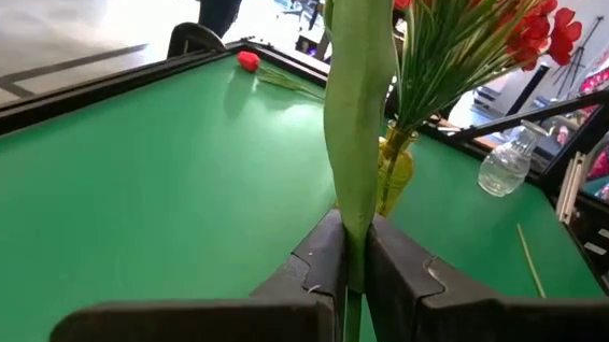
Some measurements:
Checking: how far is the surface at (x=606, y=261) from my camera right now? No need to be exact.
I'd estimate 75 cm.

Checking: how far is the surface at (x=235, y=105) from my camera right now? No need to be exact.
I'd estimate 55 cm.

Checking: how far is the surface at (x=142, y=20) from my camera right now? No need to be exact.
I'd estimate 306 cm.

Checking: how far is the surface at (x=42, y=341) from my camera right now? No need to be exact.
I'd estimate 22 cm.

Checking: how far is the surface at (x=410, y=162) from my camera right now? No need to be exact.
I'd estimate 37 cm.

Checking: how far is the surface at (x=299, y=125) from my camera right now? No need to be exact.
I'd estimate 58 cm.

